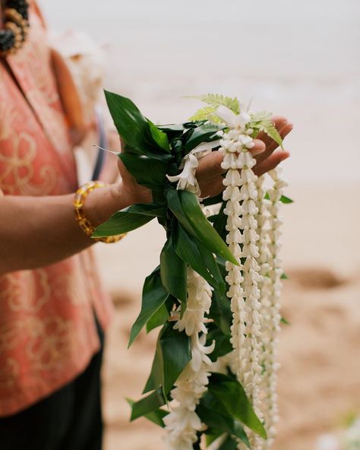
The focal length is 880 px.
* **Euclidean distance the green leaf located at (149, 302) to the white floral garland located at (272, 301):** 148 millimeters
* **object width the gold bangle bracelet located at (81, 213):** 63 millimeters
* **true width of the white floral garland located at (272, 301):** 17 millimeters
